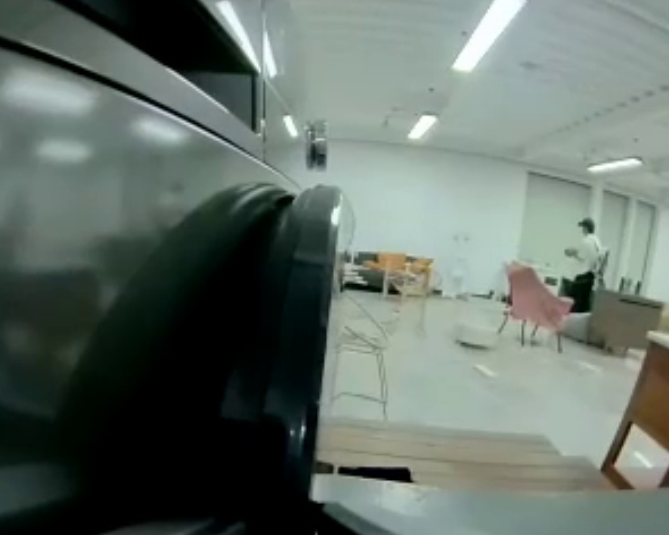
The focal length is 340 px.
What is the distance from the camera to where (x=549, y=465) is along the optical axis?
116.5 centimetres

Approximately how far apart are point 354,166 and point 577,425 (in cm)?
523.3

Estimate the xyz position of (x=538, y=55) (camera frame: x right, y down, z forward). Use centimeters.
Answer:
(202.3, -214.8, 305.2)

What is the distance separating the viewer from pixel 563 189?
5.888 m

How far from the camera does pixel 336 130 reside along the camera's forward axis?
6.146 meters

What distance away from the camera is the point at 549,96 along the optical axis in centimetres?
386.6

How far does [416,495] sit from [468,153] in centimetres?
620.6

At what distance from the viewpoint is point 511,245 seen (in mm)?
6018

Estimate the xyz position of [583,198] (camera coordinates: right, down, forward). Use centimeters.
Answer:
(463.7, -143.4, 589.2)

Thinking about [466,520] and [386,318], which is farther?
[386,318]

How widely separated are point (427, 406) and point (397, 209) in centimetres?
457.8

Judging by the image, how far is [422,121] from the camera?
4.655 m

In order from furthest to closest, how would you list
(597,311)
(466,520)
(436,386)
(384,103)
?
(384,103)
(597,311)
(436,386)
(466,520)

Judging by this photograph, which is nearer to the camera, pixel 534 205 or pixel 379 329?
pixel 379 329

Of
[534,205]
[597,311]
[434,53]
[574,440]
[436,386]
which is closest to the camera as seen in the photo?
[574,440]

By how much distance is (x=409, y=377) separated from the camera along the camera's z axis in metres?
2.500

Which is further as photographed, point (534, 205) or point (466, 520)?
point (534, 205)

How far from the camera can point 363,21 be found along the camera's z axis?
300.4cm

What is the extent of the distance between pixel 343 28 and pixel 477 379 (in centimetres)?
341.5

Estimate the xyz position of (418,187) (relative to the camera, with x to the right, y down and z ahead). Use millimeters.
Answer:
(1479, -1437, 6125)

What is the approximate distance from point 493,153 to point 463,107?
157.8 cm

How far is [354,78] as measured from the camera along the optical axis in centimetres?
426.9

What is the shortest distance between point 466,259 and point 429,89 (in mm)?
2980
